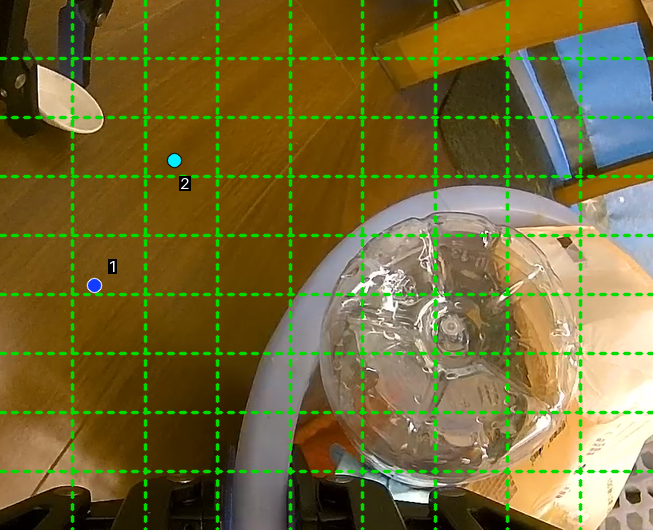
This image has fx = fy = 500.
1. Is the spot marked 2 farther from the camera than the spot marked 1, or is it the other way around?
The spot marked 2
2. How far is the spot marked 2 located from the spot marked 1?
94 mm
